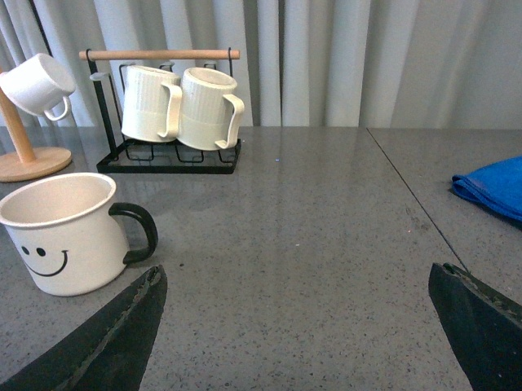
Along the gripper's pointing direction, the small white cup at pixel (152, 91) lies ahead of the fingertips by 35.6 cm.
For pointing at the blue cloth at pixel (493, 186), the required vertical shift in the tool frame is down.
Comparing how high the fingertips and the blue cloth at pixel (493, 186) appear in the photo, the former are lower.
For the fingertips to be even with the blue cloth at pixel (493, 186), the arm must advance 28.8 cm.
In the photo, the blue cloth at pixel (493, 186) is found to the right of the gripper.
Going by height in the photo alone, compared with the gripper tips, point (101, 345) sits lower.
